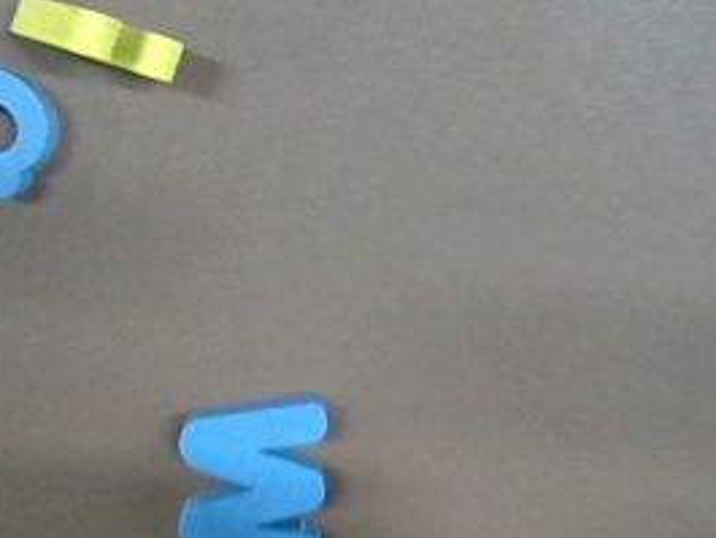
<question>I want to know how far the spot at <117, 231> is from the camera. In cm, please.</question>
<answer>22.4</answer>
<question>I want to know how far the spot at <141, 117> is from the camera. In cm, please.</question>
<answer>22.0</answer>
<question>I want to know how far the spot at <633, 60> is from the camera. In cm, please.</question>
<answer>22.4</answer>
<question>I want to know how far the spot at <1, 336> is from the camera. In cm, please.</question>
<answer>22.6</answer>
